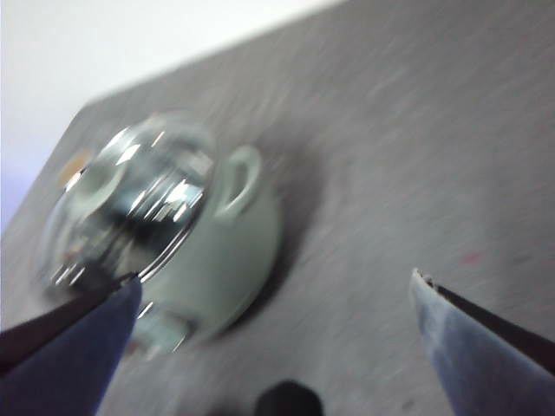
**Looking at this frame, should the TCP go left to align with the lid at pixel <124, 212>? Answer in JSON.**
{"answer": true}

